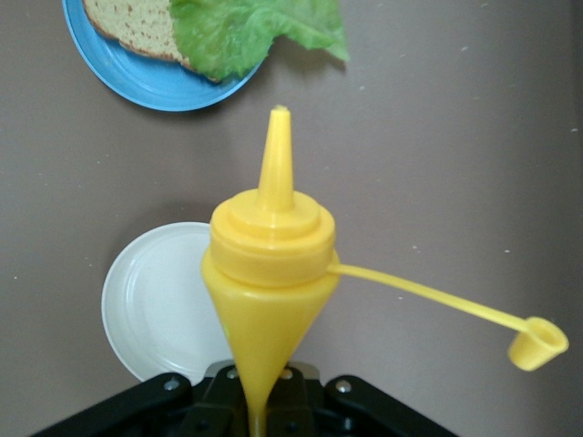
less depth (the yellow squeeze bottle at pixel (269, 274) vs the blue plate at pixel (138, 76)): The yellow squeeze bottle.
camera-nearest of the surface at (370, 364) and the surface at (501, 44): The surface at (501, 44).
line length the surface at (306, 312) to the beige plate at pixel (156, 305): 327 mm.
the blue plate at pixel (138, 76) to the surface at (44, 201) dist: 169 mm.
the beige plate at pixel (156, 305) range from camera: 384 mm.
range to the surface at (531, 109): 347 mm.
